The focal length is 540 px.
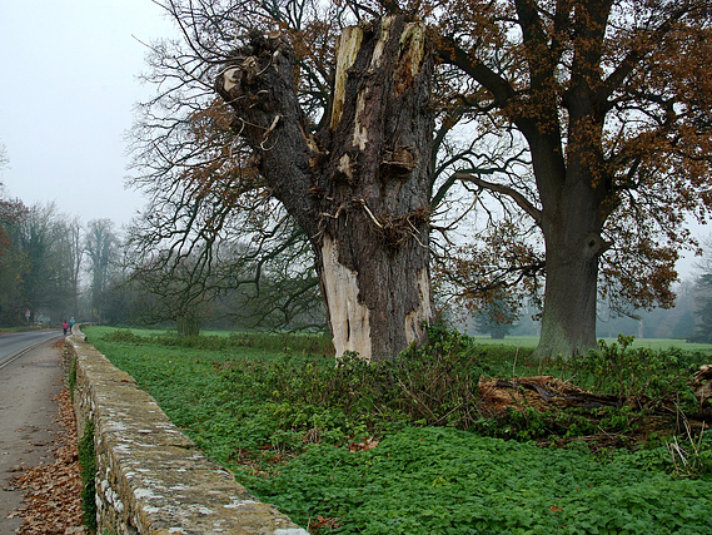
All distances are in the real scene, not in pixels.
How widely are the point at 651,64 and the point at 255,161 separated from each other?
8.62 m

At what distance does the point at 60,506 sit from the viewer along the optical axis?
224 inches

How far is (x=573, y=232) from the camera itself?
42.6 ft

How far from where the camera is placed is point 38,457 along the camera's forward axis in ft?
25.0

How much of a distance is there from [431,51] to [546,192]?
22.1ft

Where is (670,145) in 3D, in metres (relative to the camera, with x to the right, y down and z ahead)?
(6.26, -2.42, 10.61)

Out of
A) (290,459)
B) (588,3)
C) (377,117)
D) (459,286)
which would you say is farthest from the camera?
(459,286)

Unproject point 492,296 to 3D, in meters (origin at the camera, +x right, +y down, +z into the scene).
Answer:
(3.90, 0.82, 15.28)

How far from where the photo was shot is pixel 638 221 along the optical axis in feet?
44.5

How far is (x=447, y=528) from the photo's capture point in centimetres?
283

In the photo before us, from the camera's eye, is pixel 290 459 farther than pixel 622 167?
No

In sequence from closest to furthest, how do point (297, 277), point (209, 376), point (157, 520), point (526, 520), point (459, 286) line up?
point (157, 520) < point (526, 520) < point (209, 376) < point (459, 286) < point (297, 277)

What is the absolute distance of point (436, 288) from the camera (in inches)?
622

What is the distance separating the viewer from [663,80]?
10.9 metres

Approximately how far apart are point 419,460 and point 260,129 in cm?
554

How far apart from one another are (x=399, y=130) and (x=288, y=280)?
39.8 ft

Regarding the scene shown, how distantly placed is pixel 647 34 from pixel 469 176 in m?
5.07

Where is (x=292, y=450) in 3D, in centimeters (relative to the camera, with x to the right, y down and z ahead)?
(-60, 171, 505)

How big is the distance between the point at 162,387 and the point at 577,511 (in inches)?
296

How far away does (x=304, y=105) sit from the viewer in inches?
653

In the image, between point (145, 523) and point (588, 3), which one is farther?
point (588, 3)

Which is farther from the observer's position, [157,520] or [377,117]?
[377,117]

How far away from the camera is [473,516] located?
9.51 ft
